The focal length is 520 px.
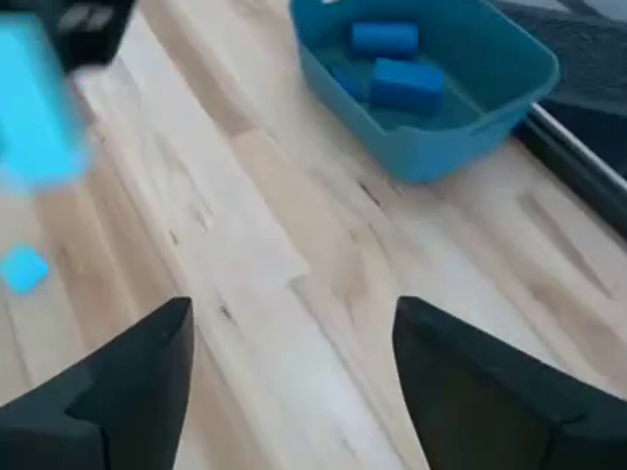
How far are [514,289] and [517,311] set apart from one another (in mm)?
18

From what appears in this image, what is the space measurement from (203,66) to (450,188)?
0.273m

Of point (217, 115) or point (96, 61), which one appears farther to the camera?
point (217, 115)

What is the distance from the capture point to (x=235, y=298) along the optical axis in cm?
39.1

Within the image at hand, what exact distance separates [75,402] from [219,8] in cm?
58.2

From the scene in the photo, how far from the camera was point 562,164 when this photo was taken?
464mm

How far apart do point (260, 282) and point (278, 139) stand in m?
0.146

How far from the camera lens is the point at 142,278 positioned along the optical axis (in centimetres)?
39.4

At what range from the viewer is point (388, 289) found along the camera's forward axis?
40.4 centimetres

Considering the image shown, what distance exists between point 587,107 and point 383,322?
28.29 inches

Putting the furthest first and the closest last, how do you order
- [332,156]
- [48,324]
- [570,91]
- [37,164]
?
1. [570,91]
2. [332,156]
3. [48,324]
4. [37,164]

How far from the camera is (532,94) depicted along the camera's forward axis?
1.332 ft

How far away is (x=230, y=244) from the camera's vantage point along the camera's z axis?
1.360ft

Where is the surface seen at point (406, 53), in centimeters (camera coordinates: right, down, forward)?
(8.8, -17.8, 51.7)

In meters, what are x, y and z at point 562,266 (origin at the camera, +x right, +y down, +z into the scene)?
(0.189, 0.025, 0.423)

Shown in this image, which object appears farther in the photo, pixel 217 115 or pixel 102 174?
pixel 217 115

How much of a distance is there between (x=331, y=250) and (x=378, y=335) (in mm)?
77

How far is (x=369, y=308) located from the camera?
39.5 cm

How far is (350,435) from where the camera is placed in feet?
1.139

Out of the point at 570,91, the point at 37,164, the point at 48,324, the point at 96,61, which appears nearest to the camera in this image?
the point at 37,164

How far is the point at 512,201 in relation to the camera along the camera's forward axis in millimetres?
453

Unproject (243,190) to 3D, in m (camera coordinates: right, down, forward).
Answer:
(-0.062, -0.039, 0.443)

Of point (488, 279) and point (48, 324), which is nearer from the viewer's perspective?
point (48, 324)
